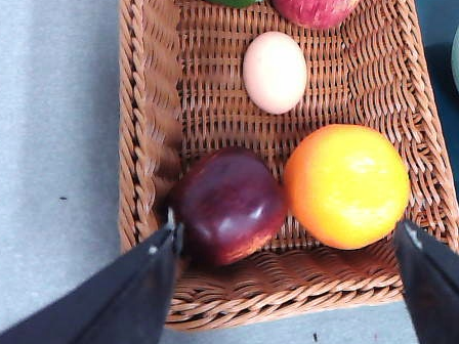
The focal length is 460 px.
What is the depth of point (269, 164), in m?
0.321
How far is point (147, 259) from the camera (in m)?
0.102
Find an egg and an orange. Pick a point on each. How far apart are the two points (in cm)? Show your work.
Egg: pixel (274, 59), depth ≈ 30.6 cm
Orange: pixel (346, 180), depth ≈ 26.7 cm
Difference across the image ≈ 8.7 cm
Depth difference = 30.6 - 26.7 = 3.9 cm
Distance = √(difference across the image² + depth difference²) = √(8.7² + 3.9²) = 9.5 cm
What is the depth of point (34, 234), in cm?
27.9
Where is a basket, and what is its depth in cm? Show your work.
Position in the image: (188, 108)
Edges: (120, 65), (425, 65)
Size in pixels = 425 - 120 = 305 px
True size ≈ 19.7 cm
Distance = focal length · true size / size in pixels = 460 · 19.7 / 305 = 29.7 cm
